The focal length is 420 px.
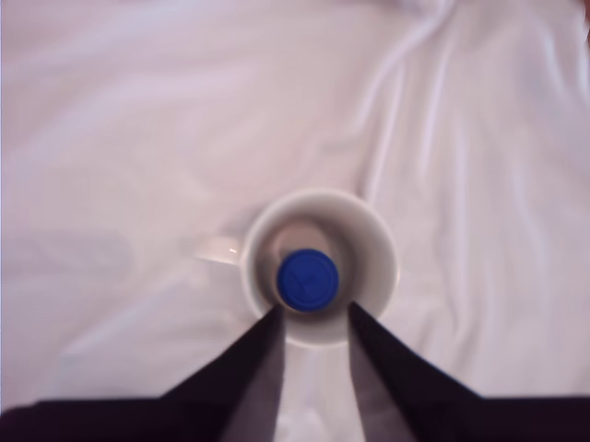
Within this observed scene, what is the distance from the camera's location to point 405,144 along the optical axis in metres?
0.315

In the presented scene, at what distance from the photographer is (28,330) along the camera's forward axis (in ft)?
0.874

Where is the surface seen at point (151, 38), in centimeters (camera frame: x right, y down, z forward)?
(-10.1, -12.5, 28.8)

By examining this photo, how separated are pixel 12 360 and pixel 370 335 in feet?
0.853

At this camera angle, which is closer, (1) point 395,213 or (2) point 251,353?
(2) point 251,353

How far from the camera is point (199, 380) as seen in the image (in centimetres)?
8.6

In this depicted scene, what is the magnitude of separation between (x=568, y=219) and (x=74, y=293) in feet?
1.189

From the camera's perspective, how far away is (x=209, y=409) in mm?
67

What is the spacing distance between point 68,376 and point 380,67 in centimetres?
30.1

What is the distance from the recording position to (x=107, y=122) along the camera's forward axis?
0.927ft

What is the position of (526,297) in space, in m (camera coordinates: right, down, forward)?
(0.172, 0.059, 0.316)

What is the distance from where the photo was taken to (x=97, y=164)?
280mm

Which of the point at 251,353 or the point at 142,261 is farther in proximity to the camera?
the point at 142,261

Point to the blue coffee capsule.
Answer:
(308, 280)

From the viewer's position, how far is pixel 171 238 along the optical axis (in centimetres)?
28.3

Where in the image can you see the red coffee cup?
(380,262)

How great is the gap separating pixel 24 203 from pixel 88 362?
0.366ft

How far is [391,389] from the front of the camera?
83 millimetres
